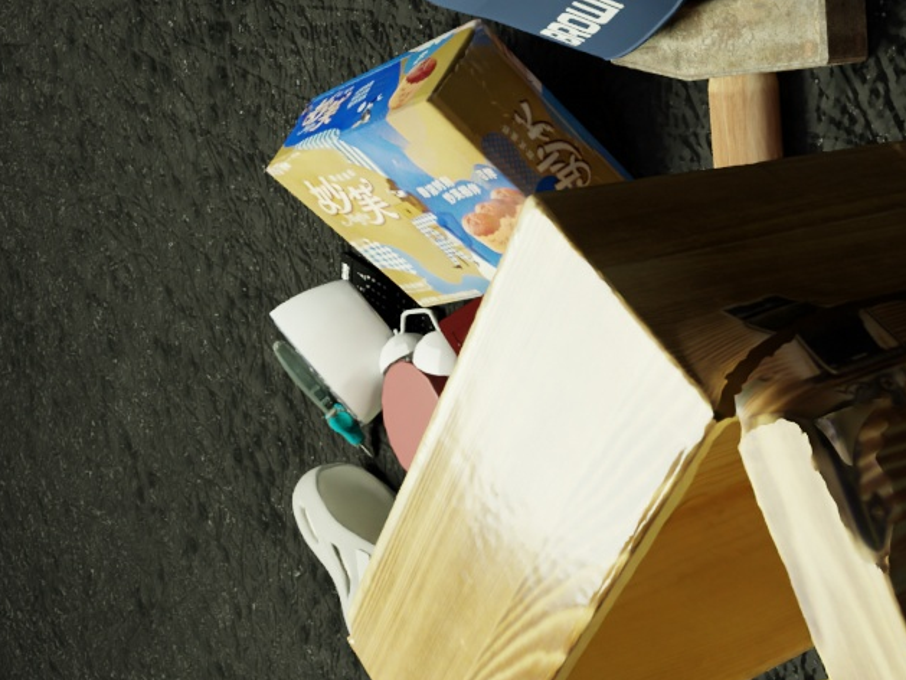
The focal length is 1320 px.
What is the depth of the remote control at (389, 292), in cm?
106.3
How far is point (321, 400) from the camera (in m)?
1.073
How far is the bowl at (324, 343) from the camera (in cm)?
103.8
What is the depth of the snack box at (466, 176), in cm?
84.7
